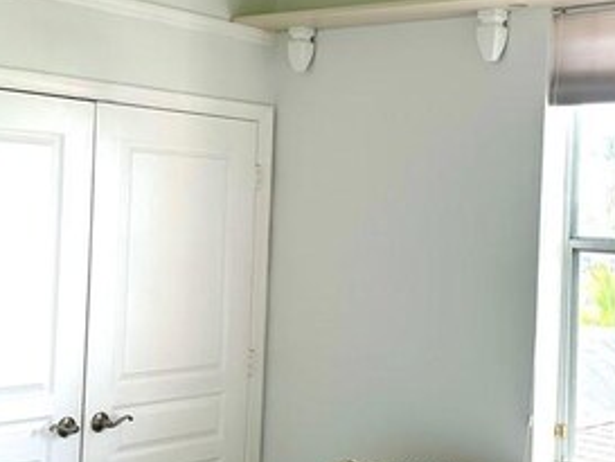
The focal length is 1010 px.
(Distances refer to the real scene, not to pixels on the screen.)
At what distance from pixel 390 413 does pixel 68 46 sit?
5.39 ft

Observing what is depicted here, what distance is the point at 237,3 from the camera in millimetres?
3838

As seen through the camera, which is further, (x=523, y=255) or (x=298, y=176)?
(x=298, y=176)

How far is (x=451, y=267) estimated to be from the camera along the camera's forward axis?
3.37 m

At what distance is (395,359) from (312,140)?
2.90 feet

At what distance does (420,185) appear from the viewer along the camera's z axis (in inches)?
136

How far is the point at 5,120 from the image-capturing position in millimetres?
3208

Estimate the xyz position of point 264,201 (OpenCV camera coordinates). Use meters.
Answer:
(-0.16, -0.11, 3.92)

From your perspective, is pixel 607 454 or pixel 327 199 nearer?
pixel 607 454

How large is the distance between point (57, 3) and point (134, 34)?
293 mm

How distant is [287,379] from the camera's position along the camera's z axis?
3.89 meters

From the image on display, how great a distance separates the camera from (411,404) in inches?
137

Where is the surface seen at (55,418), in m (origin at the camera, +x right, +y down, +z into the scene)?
(-0.81, 0.60, 3.38)

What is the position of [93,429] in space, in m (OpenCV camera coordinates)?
(-0.71, 0.66, 3.47)

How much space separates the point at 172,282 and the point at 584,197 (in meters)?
1.48

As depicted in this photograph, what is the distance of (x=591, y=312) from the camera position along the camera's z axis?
3.18 metres

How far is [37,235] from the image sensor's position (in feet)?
10.8

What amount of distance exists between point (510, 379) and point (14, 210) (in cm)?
165

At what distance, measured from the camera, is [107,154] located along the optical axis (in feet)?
11.3

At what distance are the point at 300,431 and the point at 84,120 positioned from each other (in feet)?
4.57
